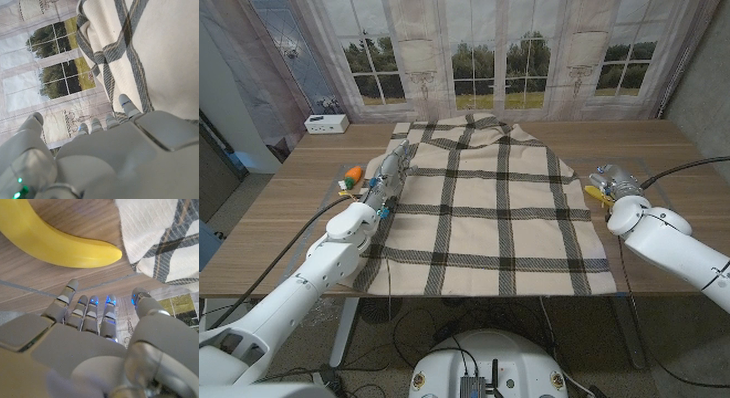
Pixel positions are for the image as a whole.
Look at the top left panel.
Which sits in front relative to the camera, the cloth @ <180, 55> or pixel <72, 29>? Answer in a sentence. The cloth @ <180, 55> is closer to the camera.
Pixel <87, 26> is how far from the camera? (Unit: cm) Answer in a sentence. That's 42 centimetres.
Between pixel <192, 83> and pixel <5, 67>, which is nearer the lens? Answer in a sentence. It's pixel <192, 83>.
How much distance separates the camera from pixel <47, 77>? (Unit: cm) Answer in a sentence. Pixel <47, 77> sits about 53 centimetres away.
Is the gap between the camera and pixel <49, 16> smaller than 44 centimetres? no
distance camera pixel <39, 58>
(Unit: cm) Answer in a sentence. That's 55 centimetres.
